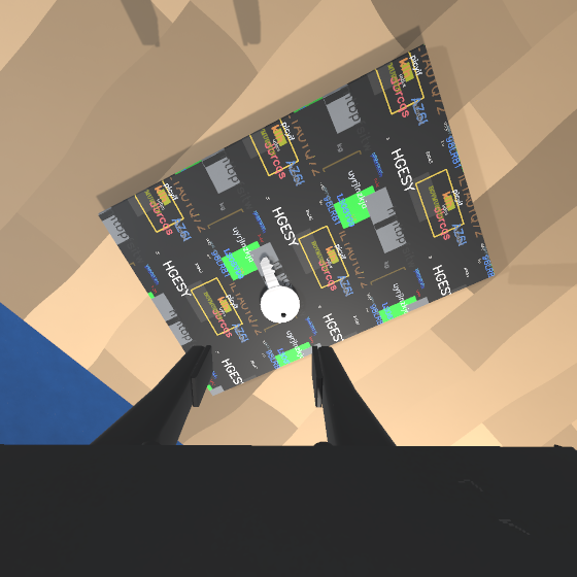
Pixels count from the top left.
Query: from the fingertips, is the book under 21 cm away
Options: No | Yes
Result: Yes
Query: The key within 19 cm of the fingers' ends?
Options: Yes | No
Result: Yes
Query: Gripper pointing at the spot at (x=306, y=305) with under 1.3 cm of offset from its axis?
Options: No | Yes
Result: No
Query: gripper axis vs the spot at (x=194, y=197): inside 3.4 cm?
Options: Yes | No
Result: No
Query: Say the move that gets the fingers lined up with the spot at (x=145, y=97).
Options: 8.0 cm to the right; 11.7 cm down | 8.0 cm to the right; 11.7 cm up | 8.0 cm to the left; 11.7 cm up | 8.0 cm to the left; 11.7 cm down
Result: 8.0 cm to the left; 11.7 cm up
Query: Let me know the depth of the spot at (x=145, y=97).
Options: 48.2 cm | 22.1 cm | 10.2 cm
Result: 22.1 cm
Query: Would the spot at (x=194, y=197) remain out ahead of the end effector after it moves 8 cm forward?
Options: No | Yes
Result: Yes
Query: What is the distance between the camera and the spot at (x=306, y=305)?
Options: 109.6 cm | 25.3 cm | 41.2 cm | 67.2 cm
Result: 25.3 cm
